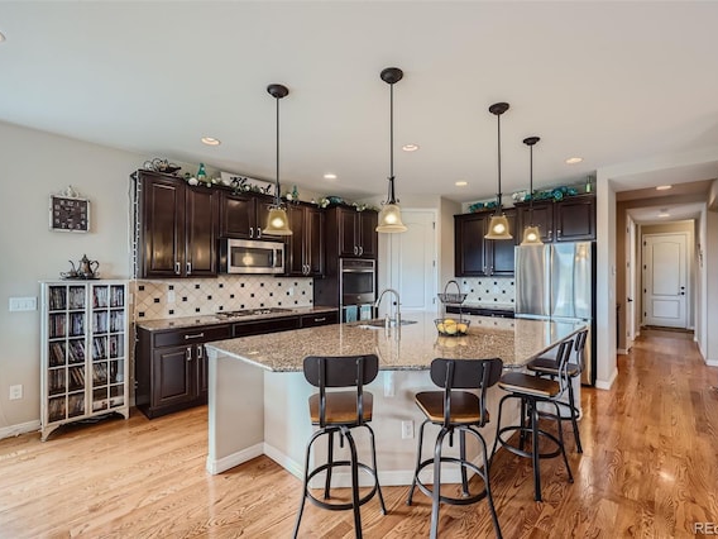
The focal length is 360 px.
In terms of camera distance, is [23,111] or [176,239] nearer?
[23,111]

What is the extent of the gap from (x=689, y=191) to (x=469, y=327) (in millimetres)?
4434

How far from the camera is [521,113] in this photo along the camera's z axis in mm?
2676

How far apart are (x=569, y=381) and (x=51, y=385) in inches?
163

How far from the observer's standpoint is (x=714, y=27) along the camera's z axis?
171cm

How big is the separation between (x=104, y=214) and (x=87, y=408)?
178 cm

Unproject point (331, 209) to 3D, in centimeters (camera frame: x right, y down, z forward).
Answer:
(-37, -85, 503)

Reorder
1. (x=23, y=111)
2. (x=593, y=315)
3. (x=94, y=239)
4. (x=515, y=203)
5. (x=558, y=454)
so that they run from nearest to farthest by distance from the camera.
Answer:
(x=558, y=454), (x=23, y=111), (x=94, y=239), (x=593, y=315), (x=515, y=203)

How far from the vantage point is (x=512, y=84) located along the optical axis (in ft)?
7.46

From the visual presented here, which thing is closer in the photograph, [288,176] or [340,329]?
[340,329]

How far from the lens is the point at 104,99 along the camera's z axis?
258 cm

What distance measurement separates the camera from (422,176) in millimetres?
4445

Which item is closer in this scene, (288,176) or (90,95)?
(90,95)

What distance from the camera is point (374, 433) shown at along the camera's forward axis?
2271 mm

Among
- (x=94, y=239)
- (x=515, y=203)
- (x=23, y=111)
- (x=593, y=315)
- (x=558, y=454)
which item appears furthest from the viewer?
(x=515, y=203)

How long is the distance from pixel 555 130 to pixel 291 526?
344 centimetres

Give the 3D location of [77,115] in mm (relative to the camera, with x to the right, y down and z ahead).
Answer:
(-2183, -1196, 2858)

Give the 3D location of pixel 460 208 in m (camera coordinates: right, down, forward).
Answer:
(1.73, -1.03, 5.94)

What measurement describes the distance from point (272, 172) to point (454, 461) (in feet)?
12.0

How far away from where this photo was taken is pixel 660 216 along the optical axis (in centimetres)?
689

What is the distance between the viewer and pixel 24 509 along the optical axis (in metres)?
2.11

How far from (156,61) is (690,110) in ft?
12.1

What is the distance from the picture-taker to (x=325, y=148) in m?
3.52
